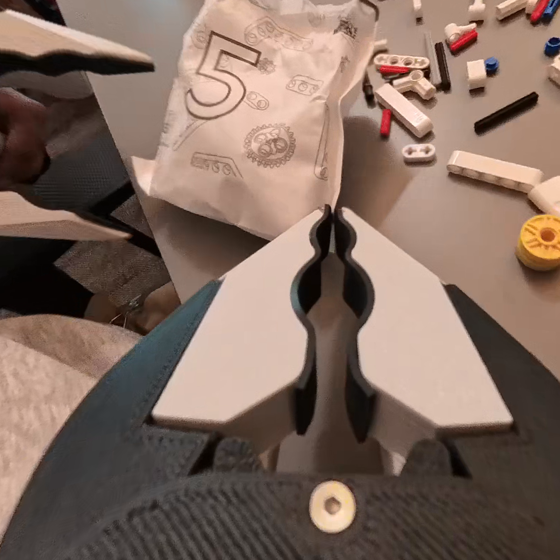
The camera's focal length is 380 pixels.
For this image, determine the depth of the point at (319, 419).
I'd estimate 15.6 cm.

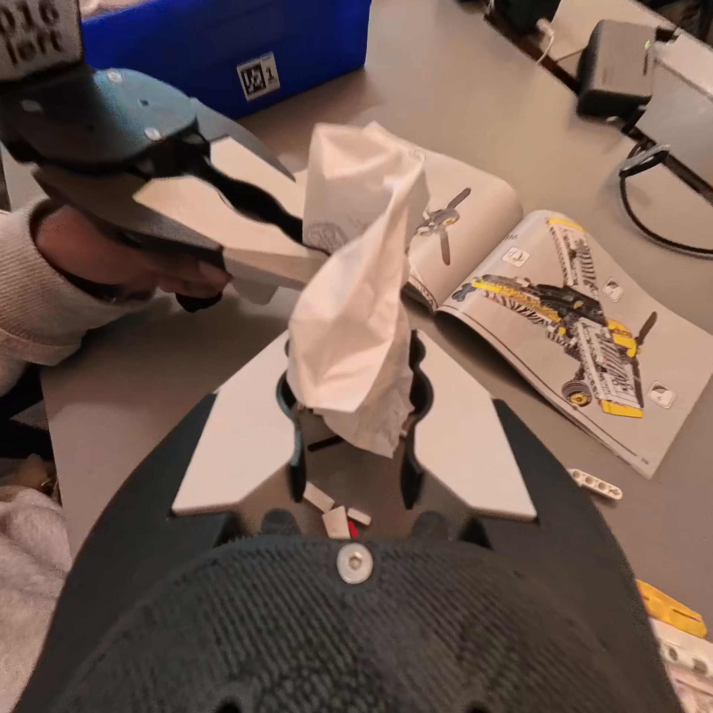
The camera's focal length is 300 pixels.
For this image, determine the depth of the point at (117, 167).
I'd estimate 12.3 cm.

